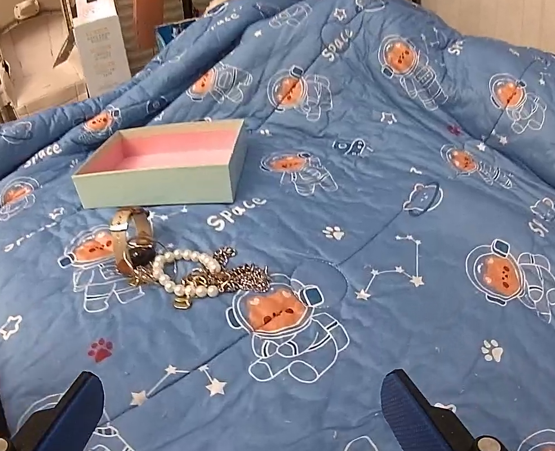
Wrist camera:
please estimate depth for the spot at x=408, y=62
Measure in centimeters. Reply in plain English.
It's roughly 49.0 cm from the lens.
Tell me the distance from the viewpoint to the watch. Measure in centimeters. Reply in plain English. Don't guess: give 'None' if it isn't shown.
That's 29.6 cm.
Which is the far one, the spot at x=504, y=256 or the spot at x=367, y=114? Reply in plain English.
The spot at x=367, y=114, by depth.
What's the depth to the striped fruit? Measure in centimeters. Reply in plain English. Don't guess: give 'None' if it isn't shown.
None
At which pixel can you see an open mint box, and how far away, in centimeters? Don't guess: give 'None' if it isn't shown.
x=157, y=186, 37.5 cm
